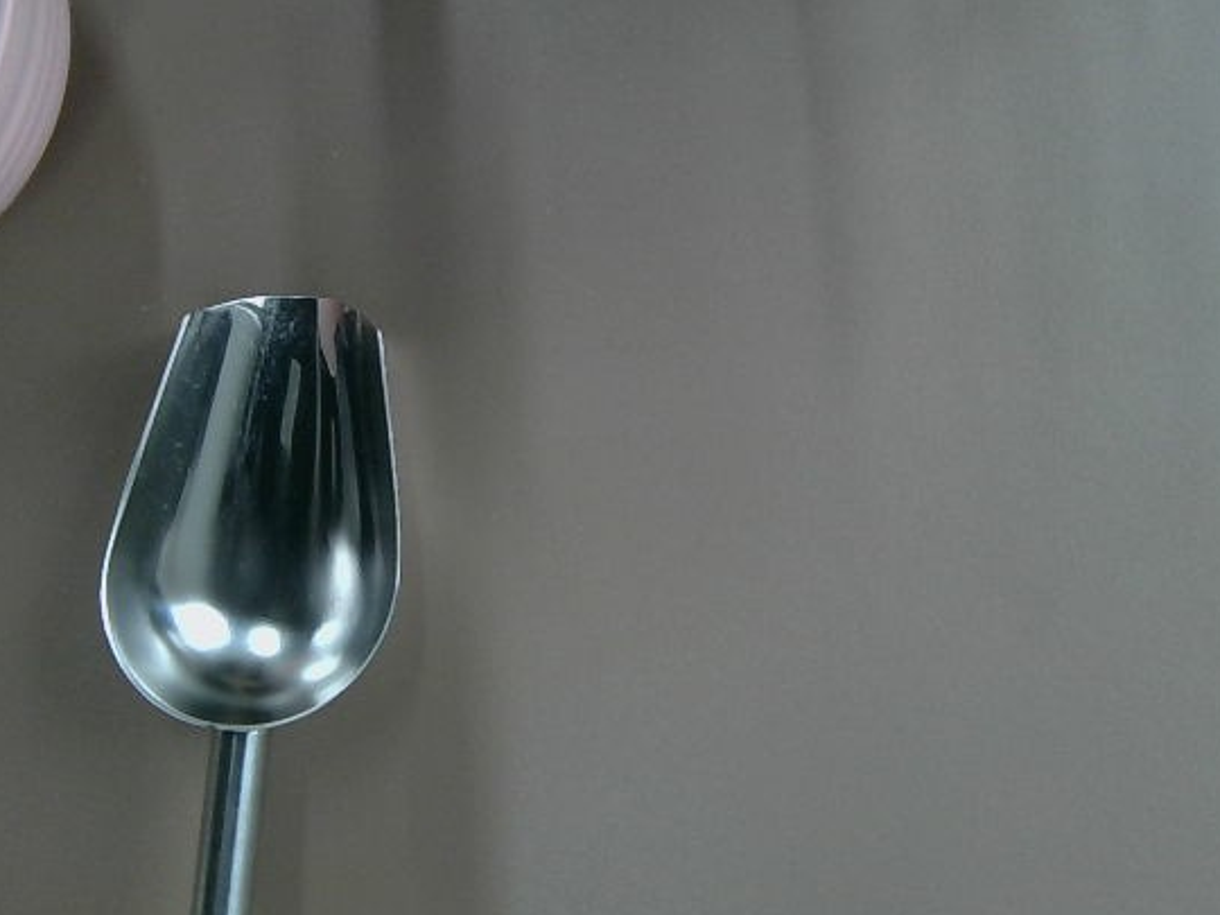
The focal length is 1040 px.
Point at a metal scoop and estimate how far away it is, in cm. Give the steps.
Location: (251, 568)
Edges: (249, 299), (249, 873)
Apparent size = 873 − 299 = 574 px
Physical size ≈ 19.3 cm
Distance = focal length × physical size / apparent size = 1040 × 19.3 / 574 = 35.0 cm
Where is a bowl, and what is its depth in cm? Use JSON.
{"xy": [5, 125], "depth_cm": 30.8}
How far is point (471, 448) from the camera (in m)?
0.382
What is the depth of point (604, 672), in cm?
37.9
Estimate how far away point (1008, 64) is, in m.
0.373
